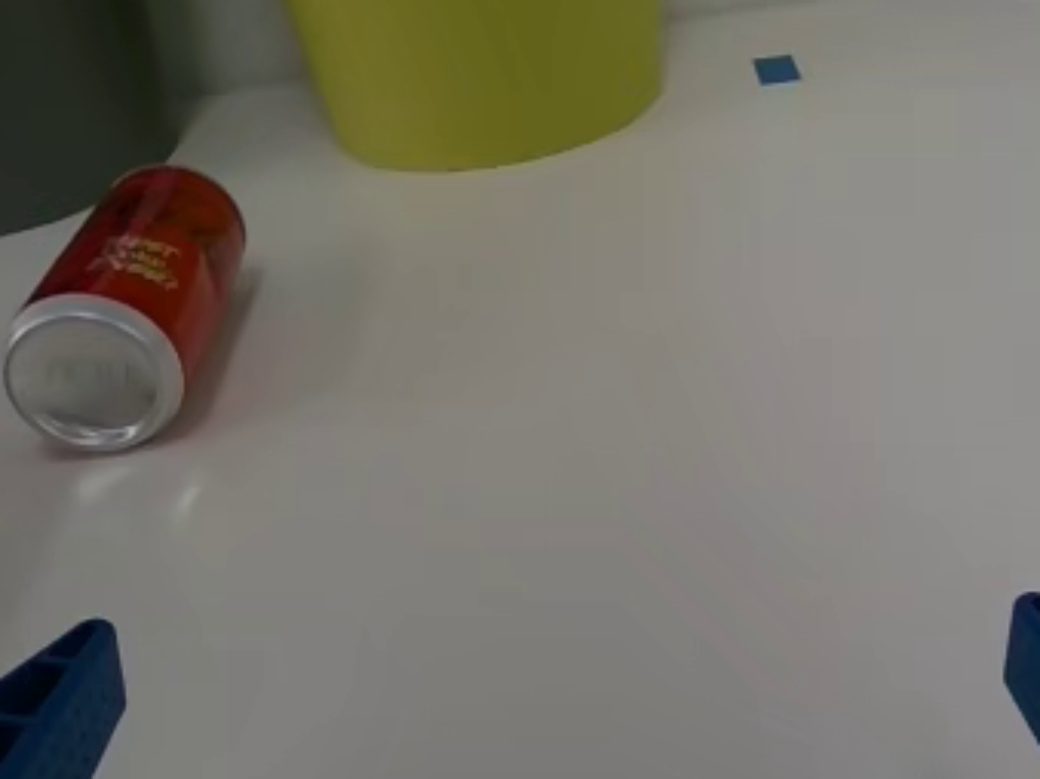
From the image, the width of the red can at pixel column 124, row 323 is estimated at 5.0 cm.
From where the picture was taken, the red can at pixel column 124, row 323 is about 33.4 cm away.
